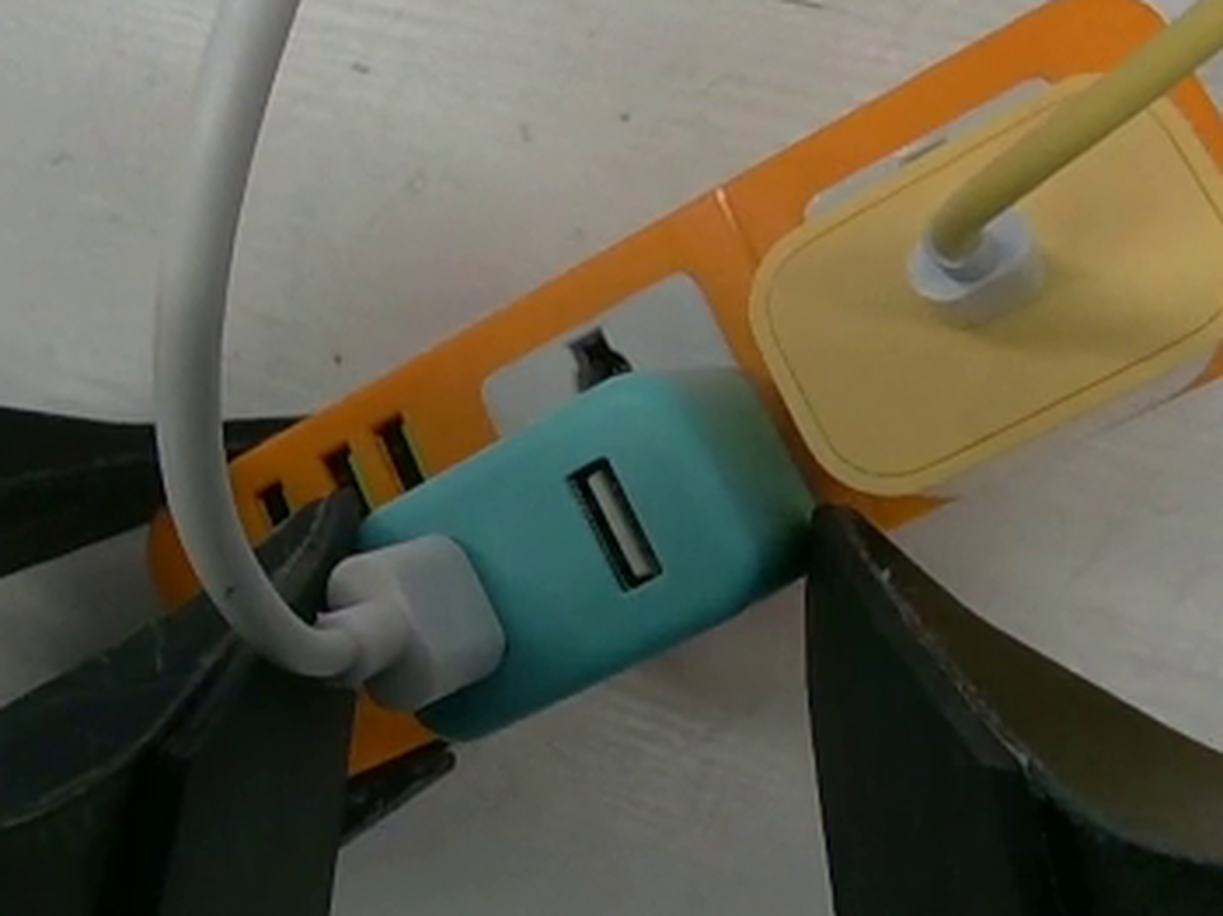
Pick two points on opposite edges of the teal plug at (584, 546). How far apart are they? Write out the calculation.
Real span ~ 2.5 cm
Opposite edges: (526, 429), (642, 660)
Span in pixels = sqrt((642 - 526)**2 + (660 - 429)**2) = 258 px
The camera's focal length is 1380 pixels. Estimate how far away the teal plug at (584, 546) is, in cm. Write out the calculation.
Distance from the camera = focal length * real span / span in pixels = 1380 * 2.5 / 258 = 13.4 cm
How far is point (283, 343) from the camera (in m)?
0.230
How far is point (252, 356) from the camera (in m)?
0.231
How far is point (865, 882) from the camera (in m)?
0.106
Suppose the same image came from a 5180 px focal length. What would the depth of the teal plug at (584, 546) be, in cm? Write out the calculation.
Distance from the camera = focal length * real span / span in pixels = 5180 * 2.5 / 258 = 50.2 cm
